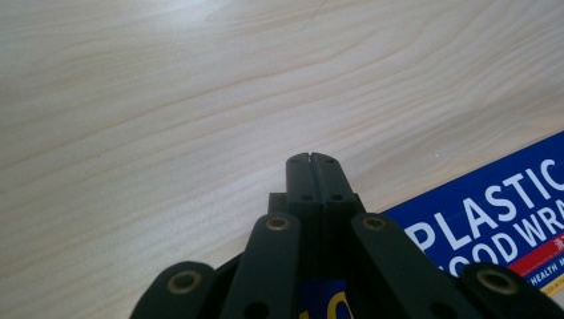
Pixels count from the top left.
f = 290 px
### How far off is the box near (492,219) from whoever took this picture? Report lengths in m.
0.169

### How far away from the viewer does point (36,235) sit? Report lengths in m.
0.122

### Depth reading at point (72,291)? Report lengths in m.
0.118

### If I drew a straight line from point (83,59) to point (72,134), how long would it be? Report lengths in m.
0.045

